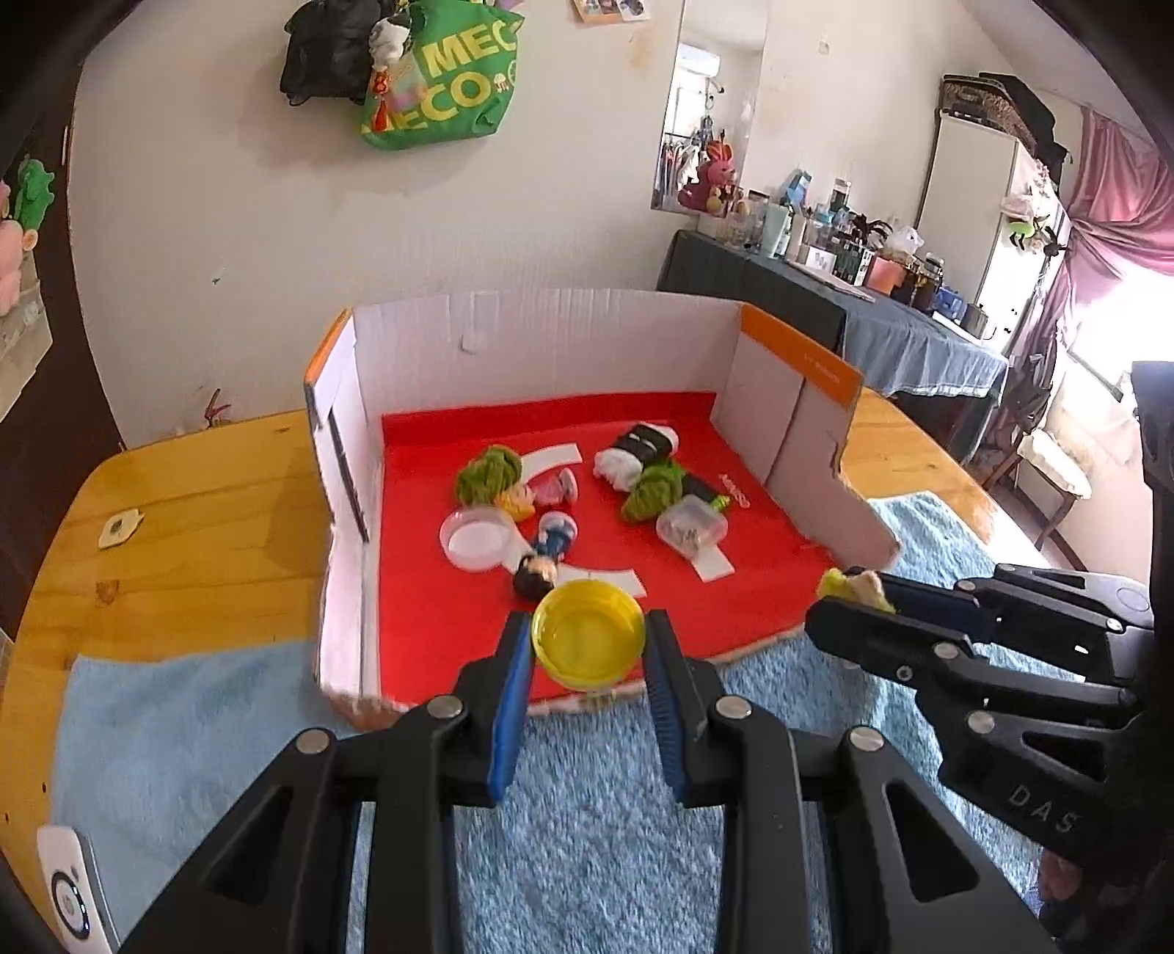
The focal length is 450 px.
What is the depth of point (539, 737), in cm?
17.0
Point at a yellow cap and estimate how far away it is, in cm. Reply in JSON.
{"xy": [588, 632], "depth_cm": 11.6}
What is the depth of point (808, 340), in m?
0.243
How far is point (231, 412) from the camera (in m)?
1.006
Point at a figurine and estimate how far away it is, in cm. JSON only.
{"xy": [545, 561], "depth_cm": 21.1}
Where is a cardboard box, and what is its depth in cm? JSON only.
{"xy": [543, 344], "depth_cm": 28.5}
